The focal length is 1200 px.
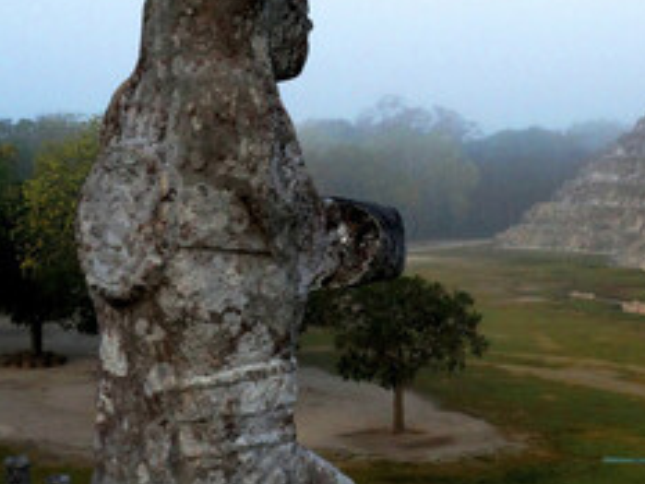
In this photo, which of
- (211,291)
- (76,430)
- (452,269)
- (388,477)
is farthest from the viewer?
(452,269)

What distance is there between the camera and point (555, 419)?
20189 mm

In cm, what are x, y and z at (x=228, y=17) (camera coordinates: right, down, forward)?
(-26, -62, 341)

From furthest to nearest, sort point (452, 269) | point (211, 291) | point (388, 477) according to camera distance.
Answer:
1. point (452, 269)
2. point (388, 477)
3. point (211, 291)

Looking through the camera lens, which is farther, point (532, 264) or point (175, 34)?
point (532, 264)

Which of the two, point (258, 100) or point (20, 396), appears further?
point (20, 396)

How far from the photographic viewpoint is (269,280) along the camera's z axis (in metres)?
3.44

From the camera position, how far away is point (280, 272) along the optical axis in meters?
3.45

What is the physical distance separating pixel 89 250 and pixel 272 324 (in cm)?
55

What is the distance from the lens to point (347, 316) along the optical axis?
66.8 feet

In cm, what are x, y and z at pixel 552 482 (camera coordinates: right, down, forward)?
(314, 331, 1609)

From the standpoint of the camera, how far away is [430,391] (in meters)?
22.8

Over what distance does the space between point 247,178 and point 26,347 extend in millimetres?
28231

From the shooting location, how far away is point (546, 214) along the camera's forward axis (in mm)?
62416

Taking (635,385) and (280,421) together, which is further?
(635,385)

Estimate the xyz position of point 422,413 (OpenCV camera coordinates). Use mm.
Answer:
(1736, 3002, 20790)

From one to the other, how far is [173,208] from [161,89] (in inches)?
13.6

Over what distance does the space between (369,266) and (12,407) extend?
19.7 m

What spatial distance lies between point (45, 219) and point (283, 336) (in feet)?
78.9

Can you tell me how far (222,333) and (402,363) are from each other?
16.0 m

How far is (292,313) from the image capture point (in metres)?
3.48

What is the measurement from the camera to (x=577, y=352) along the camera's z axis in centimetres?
2737

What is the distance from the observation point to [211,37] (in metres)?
3.41
